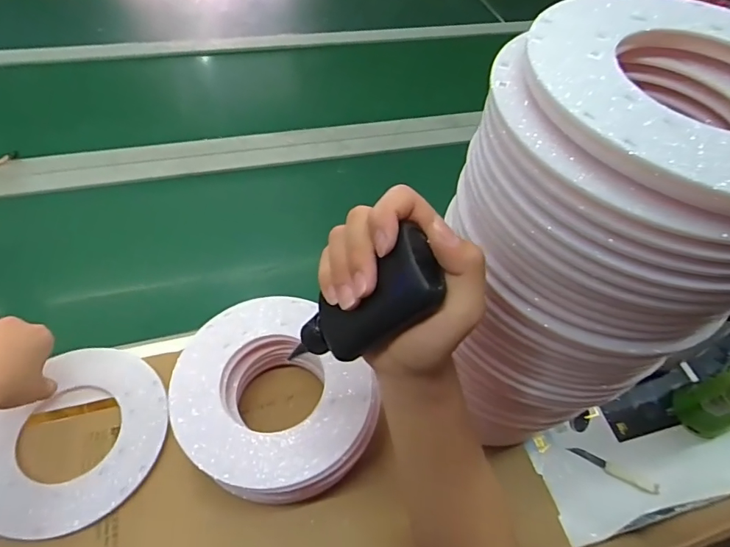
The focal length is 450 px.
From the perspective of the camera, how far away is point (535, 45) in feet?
0.835

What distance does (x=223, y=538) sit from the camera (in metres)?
0.441

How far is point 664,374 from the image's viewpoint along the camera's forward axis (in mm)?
600

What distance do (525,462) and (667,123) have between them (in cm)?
42.9

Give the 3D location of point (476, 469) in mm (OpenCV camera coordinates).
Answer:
(90, 159, 369)

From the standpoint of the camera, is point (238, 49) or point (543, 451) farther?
point (238, 49)

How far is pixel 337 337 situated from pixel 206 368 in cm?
22.8

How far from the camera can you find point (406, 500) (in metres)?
0.390

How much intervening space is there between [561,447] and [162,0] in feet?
4.336

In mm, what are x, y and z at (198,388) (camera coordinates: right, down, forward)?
(-164, 113, 446)

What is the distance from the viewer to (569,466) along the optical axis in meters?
0.512

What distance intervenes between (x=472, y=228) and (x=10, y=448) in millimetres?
517

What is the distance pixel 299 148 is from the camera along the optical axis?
793 millimetres

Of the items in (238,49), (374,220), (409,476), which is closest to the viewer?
(374,220)

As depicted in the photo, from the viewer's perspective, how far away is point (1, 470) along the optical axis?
0.459 meters

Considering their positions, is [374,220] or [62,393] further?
[62,393]

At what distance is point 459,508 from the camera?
387 mm

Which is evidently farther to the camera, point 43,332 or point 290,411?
point 290,411

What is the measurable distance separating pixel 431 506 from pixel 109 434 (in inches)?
13.84

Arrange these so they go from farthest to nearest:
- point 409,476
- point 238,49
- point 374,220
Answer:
point 238,49 → point 409,476 → point 374,220

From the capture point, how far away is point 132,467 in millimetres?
469

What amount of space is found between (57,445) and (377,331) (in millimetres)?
422

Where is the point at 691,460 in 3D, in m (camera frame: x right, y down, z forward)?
(0.468, 0.269, 0.654)
